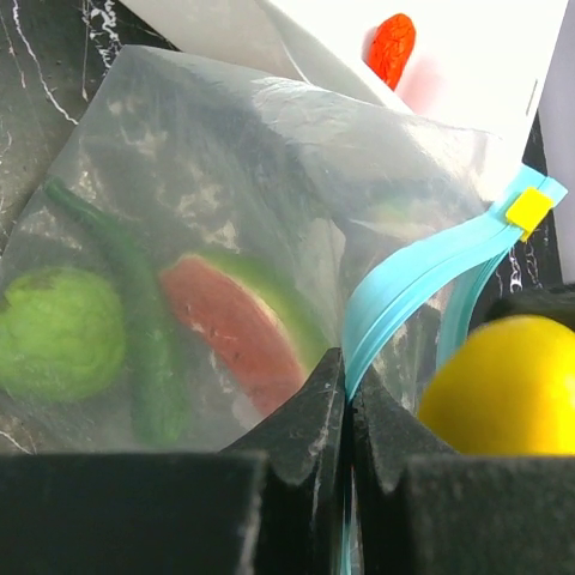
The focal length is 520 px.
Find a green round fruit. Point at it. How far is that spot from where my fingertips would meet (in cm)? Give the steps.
Where the fingertips would meet: pixel (348, 358), depth: about 14.9 cm
Green round fruit: pixel (54, 333), depth: about 29.1 cm
Ahead = object depth - fingertip depth = 29.1 - 14.9 = 14.2 cm
Right of the fingertips: about -16.8 cm
Down from the fingertips: about 0.5 cm
Distance = sqrt(ahead^2 + right^2 + down^2) = sqrt(14.2^2 + (-16.8)^2 + 0.5^2) = 22.0 cm
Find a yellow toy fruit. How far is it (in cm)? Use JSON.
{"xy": [521, 387], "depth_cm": 11.1}
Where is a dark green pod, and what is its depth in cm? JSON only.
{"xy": [138, 347], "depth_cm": 30.3}
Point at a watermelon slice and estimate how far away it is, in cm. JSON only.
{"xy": [234, 326], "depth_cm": 28.4}
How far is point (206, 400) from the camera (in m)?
0.294
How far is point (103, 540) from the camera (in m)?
0.030
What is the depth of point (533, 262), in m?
0.685
